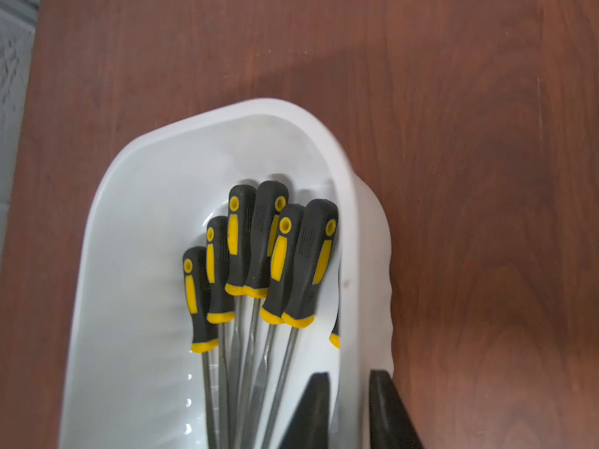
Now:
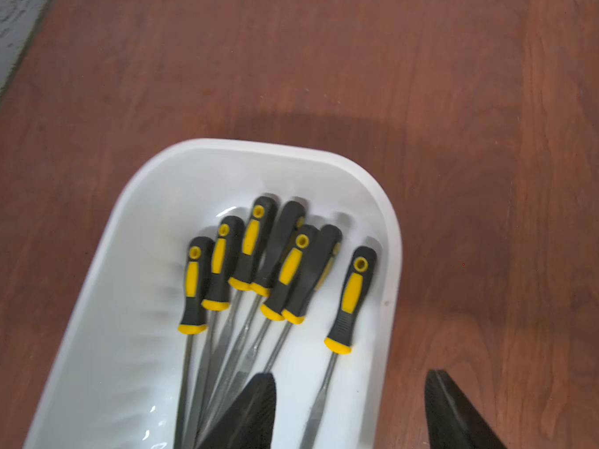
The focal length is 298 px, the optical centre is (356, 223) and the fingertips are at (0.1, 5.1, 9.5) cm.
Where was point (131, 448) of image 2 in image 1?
out of view
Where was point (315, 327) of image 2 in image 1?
[322, 326]
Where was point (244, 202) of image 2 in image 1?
[225, 197]
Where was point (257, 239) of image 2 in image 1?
[239, 235]
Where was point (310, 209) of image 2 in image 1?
[293, 185]
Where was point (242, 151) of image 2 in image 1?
[181, 133]
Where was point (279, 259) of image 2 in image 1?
[265, 252]
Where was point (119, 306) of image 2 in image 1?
[122, 337]
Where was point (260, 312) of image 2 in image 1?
[261, 317]
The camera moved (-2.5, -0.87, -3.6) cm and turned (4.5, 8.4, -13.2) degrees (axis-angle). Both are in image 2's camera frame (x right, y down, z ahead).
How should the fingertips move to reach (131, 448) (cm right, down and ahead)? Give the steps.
Match in image 1: out of view, so can't triangulate
Depth: about 17.8 cm
Right of the camera: about -13.5 cm
Down from the camera: about 12.6 cm
Offset = (right, down, depth) - fingertips = (-13.5, 12.6, 17.8) - (0.1, 5.1, 9.5) = (-13.6, 7.5, 8.3) cm
If I closed now, would that point be between the fingertips? no
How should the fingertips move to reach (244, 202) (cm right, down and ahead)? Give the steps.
Match in image 1: (225, 197)
Lens distortion: small
Without the rotation = (225, 197) rotated by (-4.5, -8.4, 13.2) degrees = (178, 183)
Shift in x = 178 - 244 = -66 px
Pixels from centre = 178 - 356 = -178 px
Depth = (focal length * move right - pixels from centre * move ahead) / shift = (298 * (-2.5) - (-178) * (-3.6)) / (-66) = (-745 - 640.8) / (-66) = -1385.8 / (-66) = 21.0 cm
Right of the camera = (x - centre x) * depth / focal length = (244 - 356) * 21.0 / 298 = -7.9 cm
Down from the camera = (y - centre y) * depth / focal length = (202 - 223) * 21.0 / 298 = -1.5 cm
Offset = (right, down, depth) - fingertips = (-7.9, -1.5, 21.0) - (0.1, 5.1, 9.5) = (-8.0, -6.6, 11.5) cm
If I closed now, would that point be between the fingertips? no
